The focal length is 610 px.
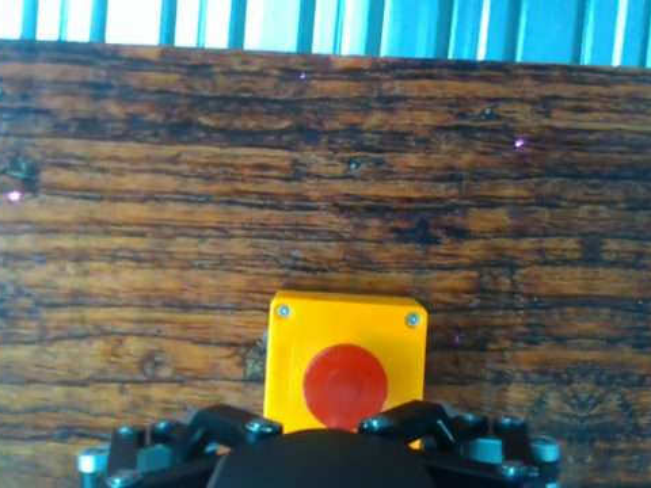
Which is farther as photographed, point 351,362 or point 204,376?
point 204,376

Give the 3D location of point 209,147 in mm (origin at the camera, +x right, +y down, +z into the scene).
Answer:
(-68, -57, 360)

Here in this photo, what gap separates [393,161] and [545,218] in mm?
96

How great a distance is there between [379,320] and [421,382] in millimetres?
38

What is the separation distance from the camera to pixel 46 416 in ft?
1.208

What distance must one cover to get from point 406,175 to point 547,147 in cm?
8.5

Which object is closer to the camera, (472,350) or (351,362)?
(351,362)

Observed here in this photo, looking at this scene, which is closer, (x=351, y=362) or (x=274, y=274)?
(x=351, y=362)

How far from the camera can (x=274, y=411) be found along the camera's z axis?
1.030ft

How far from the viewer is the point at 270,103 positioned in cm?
35.8

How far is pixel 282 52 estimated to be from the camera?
35.7 centimetres

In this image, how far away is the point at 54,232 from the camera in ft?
1.189

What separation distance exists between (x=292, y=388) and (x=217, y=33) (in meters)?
0.206

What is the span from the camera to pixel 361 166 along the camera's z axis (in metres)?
0.361

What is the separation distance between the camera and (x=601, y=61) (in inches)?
14.10

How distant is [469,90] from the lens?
1.175ft

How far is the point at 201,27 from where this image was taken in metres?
0.357

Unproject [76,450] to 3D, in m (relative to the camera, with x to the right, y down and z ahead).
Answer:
(-0.148, 0.123, 0.369)

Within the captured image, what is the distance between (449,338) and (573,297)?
77mm

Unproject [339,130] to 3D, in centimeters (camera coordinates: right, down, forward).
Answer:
(0.8, -6.7, 35.9)

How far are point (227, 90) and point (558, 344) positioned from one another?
24.8 centimetres
